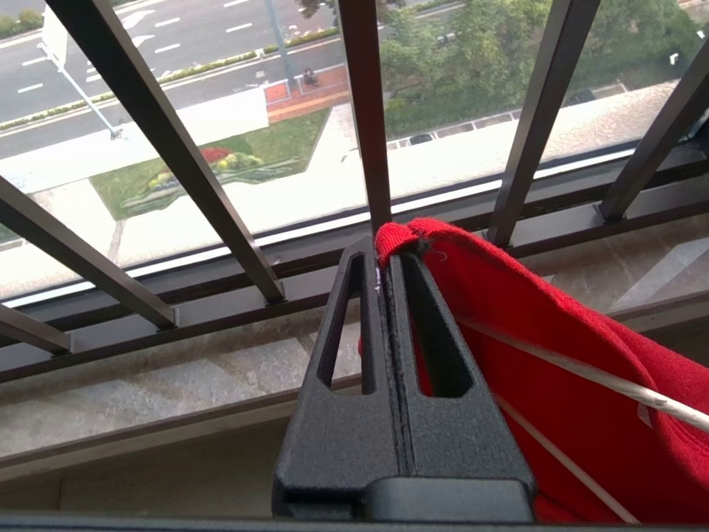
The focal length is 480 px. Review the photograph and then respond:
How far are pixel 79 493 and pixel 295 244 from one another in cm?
61.6

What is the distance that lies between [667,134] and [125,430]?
2.204 ft

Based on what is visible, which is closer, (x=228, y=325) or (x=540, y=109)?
(x=540, y=109)

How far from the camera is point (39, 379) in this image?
63.6 cm

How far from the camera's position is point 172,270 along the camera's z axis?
2.040 feet

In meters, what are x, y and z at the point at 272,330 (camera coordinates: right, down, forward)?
(-0.106, 0.084, 0.619)

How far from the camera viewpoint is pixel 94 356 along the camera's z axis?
0.58 meters

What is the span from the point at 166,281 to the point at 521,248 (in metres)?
0.44

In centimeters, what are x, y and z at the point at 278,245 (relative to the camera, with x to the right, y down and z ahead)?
(-9.7, -2.6, 61.6)

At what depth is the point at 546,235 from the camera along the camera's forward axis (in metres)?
0.55

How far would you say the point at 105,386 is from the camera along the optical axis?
62.2 centimetres

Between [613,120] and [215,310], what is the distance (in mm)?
518

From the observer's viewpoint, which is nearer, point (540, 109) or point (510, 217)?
point (540, 109)

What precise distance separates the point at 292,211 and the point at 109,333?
272 mm

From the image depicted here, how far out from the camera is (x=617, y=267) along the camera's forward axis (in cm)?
58.3

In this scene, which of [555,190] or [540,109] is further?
[555,190]

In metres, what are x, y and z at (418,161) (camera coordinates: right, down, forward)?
(0.074, -0.121, 0.562)

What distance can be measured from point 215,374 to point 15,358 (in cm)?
25.2

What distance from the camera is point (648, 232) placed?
0.60 meters

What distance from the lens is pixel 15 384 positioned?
638mm

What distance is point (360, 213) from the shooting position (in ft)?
1.99
